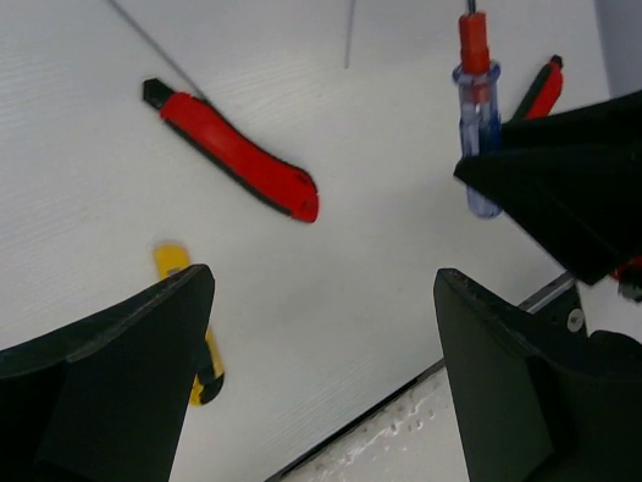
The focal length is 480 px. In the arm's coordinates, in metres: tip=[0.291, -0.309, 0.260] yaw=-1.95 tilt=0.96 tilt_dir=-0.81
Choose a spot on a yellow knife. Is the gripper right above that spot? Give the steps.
Yellow knife: pixel (206, 388)
Spot straight below the gripper: (171, 232)
Gap right in the image ≈ 0.023 m
Gap up in the image ≈ -0.121 m
Image right, in the arm's axes = (cos(yaw), sin(yaw)) = (cos(-1.95), sin(-1.95)) = (-0.370, -0.929)
Image up, in the arm's axes = (-sin(yaw), cos(yaw)) = (0.929, -0.370)
Move = gap right · image right + gap up · image up = 0.023 · (-0.370, -0.929) + (-0.121) · (0.929, -0.370) = (-0.121, 0.023) m
Target = tip + move = (0.291, -0.309) + (-0.121, 0.023) = (0.170, -0.286) m
Distance to move = √((-0.121)² + 0.023²) = 0.123 m
Lined up (within 0.02 m)? 0.123 ≥ 0.02, so no
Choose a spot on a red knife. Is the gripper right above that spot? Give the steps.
Red knife: pixel (234, 149)
Spot straight below the gripper: (171, 232)
Gap right in the image ≈ 0.041 m
Gap up in the image ≈ 0.061 m
Image right, in the arm's axes = (cos(yaw), sin(yaw)) = (cos(-1.95), sin(-1.95)) = (-0.370, -0.929)
Image up, in the arm's axes = (-sin(yaw), cos(yaw)) = (0.929, -0.370)
Move = gap right · image right + gap up · image up = 0.041 · (-0.370, -0.929) + 0.061 · (0.929, -0.370) = (0.041, -0.061) m
Target = tip + move = (0.291, -0.309) + (0.041, -0.061) = (0.332, -0.370) m
Distance to move = √(0.041² + (-0.061)²) = 0.073 m
Lined up (within 0.02 m)? 0.073 ≥ 0.02, so no
